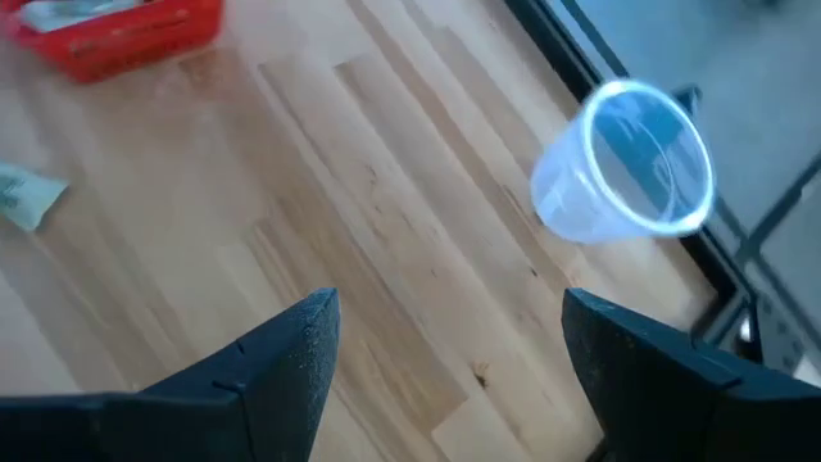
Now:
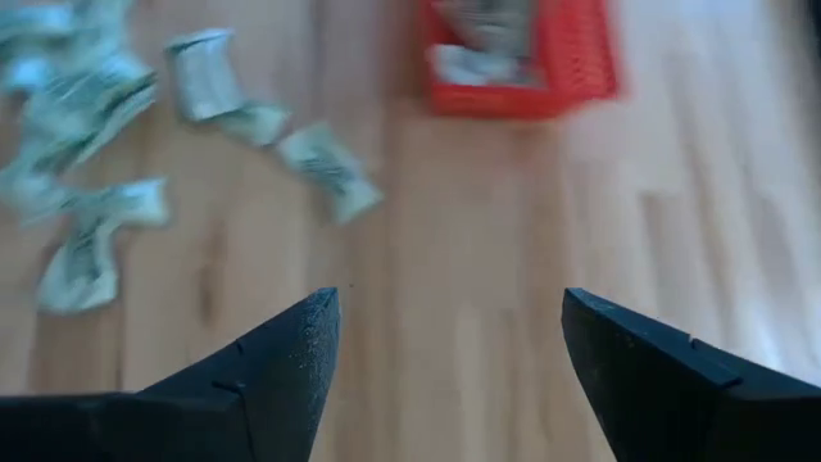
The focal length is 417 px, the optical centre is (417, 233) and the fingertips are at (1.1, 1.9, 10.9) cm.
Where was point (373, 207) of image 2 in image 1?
[62, 196]
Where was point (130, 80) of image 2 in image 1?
out of view
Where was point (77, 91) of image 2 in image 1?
out of view
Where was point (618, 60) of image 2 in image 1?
out of view
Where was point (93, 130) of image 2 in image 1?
out of view
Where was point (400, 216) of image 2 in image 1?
[102, 192]
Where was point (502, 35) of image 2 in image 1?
out of view
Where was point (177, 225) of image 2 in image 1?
out of view
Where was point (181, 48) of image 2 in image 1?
out of view
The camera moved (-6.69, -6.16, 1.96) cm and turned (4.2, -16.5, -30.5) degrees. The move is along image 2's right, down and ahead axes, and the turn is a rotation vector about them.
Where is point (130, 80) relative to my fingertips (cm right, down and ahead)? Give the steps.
Same point in image 1: out of view, so can't triangulate
Depth by eye: about 23.0 cm
Right of the camera: about -16.1 cm
Down from the camera: about -8.6 cm
From the fingertips = (right, down, depth) - fingertips = (-16.1, -8.6, 23.0) - (1.1, 1.9, 10.9) = (-17.2, -10.5, 12.1) cm
Between the fingers? no
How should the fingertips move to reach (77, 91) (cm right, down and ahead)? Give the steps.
Same point in image 1: out of view, so can't triangulate
Depth by eye: about 21.9 cm
Right of the camera: about -18.1 cm
Down from the camera: about -7.5 cm
From the fingertips = (right, down, depth) - fingertips = (-18.1, -7.5, 21.9) - (1.1, 1.9, 10.9) = (-19.2, -9.4, 11.0) cm
Between the fingers? no
